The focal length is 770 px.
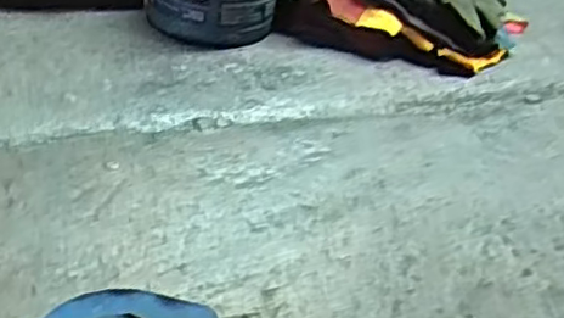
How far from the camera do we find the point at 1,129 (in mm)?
419

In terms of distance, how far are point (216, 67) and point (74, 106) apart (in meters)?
0.11

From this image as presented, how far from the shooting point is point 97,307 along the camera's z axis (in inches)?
13.02

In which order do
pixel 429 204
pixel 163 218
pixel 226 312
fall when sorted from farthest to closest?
pixel 429 204
pixel 163 218
pixel 226 312

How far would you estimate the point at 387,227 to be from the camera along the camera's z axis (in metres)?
0.42

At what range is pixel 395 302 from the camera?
0.37 m

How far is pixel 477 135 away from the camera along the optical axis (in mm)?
511

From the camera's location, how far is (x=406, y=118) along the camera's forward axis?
0.51 meters

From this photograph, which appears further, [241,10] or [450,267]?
[241,10]

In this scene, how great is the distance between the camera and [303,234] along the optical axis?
15.64 inches

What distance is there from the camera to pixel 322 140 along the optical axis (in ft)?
1.53

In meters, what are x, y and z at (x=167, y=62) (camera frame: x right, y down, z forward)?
(-0.077, -0.064, 0.507)

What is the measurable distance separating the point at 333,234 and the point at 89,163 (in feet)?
0.44

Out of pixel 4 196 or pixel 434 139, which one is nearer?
pixel 4 196

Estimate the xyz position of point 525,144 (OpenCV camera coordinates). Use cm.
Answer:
(15.1, -1.0, 51.1)

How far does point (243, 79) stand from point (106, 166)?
0.13 metres

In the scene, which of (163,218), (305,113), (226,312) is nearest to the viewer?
(226,312)

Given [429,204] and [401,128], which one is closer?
[429,204]

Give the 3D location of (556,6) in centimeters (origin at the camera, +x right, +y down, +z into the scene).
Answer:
(24.2, -13.6, 72.6)

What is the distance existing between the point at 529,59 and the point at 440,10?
0.321ft

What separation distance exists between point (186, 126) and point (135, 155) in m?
0.04

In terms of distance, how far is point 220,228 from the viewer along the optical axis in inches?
15.28

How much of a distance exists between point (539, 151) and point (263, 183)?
18.9 centimetres
